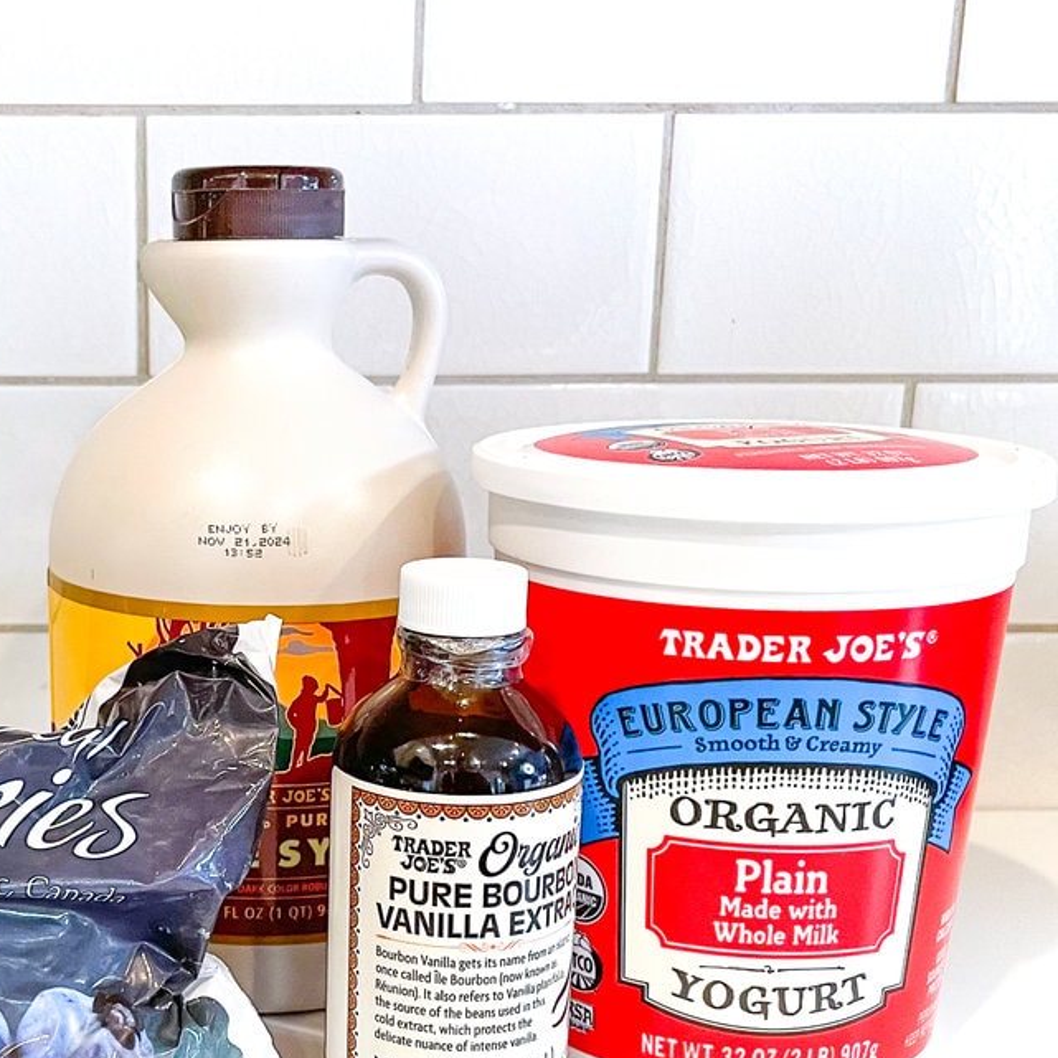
Depth of the cream colored plastic jug at column 259, row 512 from the viewer (m)? 0.545 m
Can you tell how far the brown screw cap at column 258, row 203 is from the camera (m)? 0.552 m
From the camera, how far is the white bottle cap at column 462, row 596 (m)? 0.495 m
